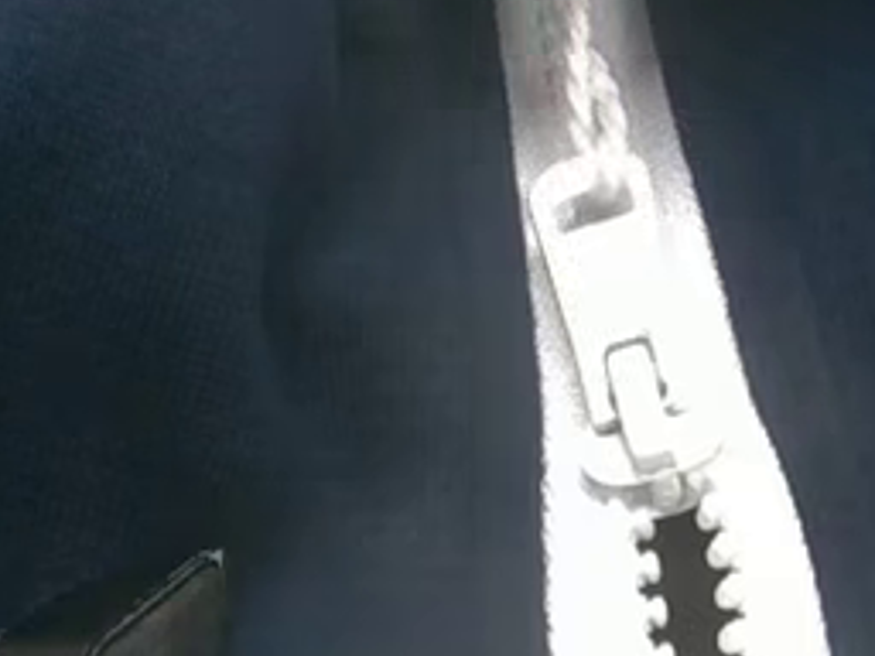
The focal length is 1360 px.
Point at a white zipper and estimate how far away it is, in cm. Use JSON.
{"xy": [671, 524], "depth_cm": 10.5}
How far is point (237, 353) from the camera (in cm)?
9.9
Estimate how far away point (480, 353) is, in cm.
11.0
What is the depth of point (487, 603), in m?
0.103
